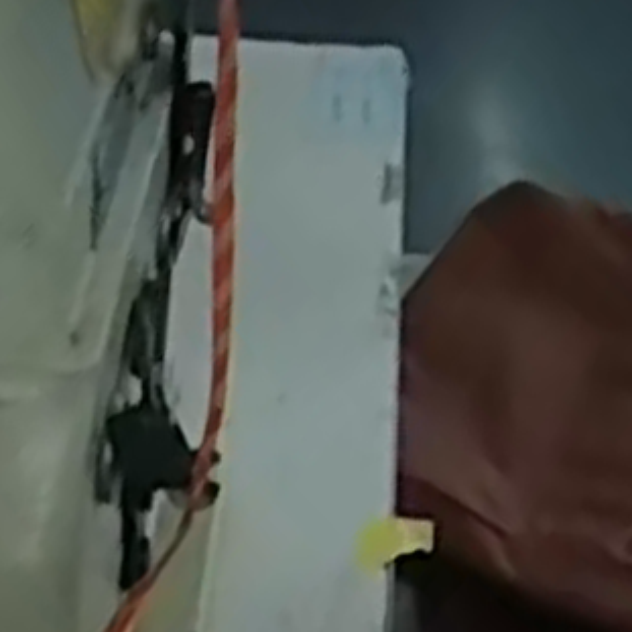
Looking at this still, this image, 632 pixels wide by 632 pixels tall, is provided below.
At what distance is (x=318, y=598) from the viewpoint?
477 millimetres

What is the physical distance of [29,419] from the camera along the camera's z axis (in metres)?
0.306

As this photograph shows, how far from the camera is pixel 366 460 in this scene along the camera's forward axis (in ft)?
1.735

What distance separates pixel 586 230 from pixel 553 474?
160mm

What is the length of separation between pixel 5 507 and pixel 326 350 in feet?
0.896

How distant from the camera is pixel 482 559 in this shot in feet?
2.157

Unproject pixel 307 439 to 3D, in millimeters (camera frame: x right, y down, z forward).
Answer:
(-3, 43, 538)

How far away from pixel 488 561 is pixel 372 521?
0.162 meters

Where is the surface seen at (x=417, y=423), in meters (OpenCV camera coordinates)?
(0.044, 0.048, 0.694)

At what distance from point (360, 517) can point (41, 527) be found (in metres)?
0.207

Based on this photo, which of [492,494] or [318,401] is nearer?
[318,401]

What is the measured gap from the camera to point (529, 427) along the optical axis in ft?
2.407

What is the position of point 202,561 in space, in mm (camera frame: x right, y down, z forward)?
(-35, 75, 474)

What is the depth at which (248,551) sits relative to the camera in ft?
1.603

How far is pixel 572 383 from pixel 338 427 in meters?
0.256

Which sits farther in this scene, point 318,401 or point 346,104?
point 346,104

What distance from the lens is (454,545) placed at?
0.659 meters

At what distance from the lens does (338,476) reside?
1.711ft

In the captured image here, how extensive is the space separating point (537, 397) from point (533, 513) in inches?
3.11

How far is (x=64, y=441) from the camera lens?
30.9cm
